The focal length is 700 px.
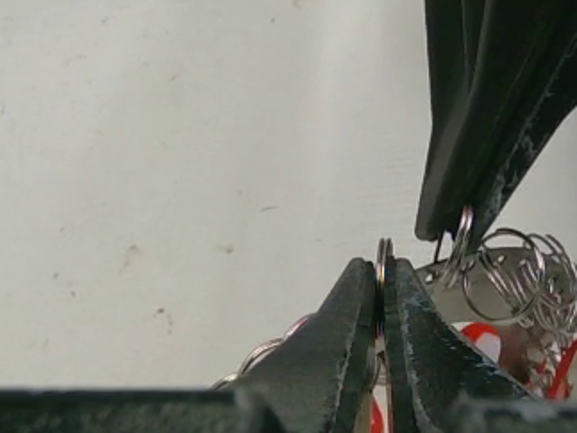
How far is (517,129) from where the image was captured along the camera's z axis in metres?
0.141

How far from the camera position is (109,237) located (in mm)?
372

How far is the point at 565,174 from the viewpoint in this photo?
1.102ft

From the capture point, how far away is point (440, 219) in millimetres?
156

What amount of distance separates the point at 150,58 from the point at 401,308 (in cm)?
37.7

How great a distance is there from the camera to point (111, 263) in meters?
0.362

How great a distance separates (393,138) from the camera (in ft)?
1.223

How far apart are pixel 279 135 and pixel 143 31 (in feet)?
0.470

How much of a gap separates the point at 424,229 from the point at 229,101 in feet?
0.891

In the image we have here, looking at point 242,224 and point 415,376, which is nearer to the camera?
point 415,376

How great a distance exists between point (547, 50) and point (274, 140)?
0.266 m

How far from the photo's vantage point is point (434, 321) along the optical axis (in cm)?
10.5

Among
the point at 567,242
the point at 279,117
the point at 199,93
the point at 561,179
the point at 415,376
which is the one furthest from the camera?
the point at 199,93

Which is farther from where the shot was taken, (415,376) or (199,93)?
(199,93)

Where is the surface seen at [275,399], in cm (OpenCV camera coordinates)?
(-0.1, 2.0, 7.7)

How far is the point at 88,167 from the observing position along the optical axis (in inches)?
16.00

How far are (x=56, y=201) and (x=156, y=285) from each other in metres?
0.088

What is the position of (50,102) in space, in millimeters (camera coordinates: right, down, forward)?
(-143, -70, 448)

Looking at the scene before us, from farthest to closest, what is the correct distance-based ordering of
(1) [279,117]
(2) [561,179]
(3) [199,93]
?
(3) [199,93] > (1) [279,117] > (2) [561,179]

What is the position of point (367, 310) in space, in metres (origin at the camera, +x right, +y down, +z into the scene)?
(0.013, 0.015, 0.111)

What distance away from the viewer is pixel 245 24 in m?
0.457

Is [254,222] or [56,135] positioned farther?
[56,135]
